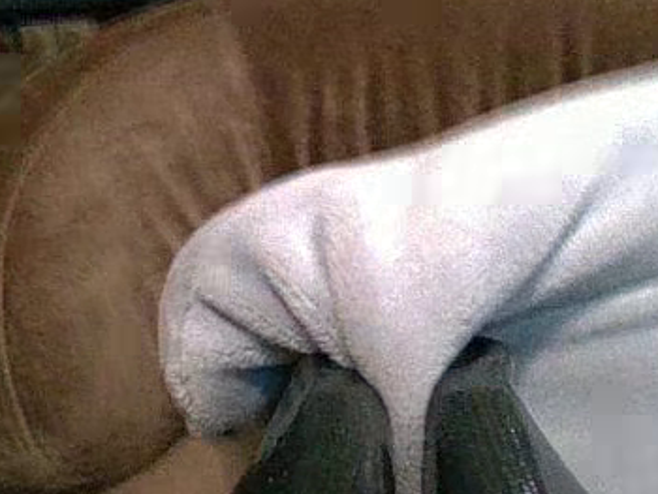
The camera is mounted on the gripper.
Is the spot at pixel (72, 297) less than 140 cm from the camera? yes
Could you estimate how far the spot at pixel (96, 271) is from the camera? 0.581 m
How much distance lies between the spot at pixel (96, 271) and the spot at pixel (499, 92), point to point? 0.391 m
